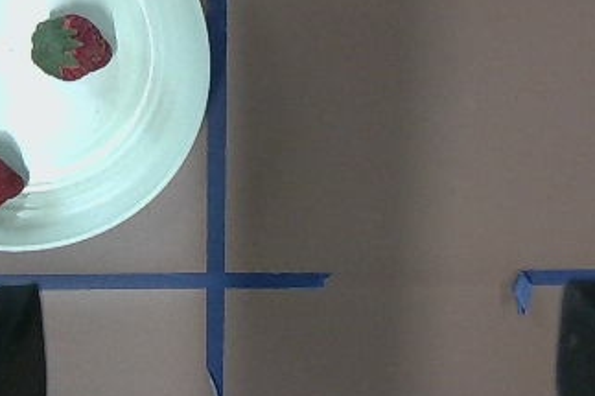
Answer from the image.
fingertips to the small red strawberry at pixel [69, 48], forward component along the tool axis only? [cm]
Close to 24.5 centimetres.
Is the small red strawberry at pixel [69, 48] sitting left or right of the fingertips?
Should be left.
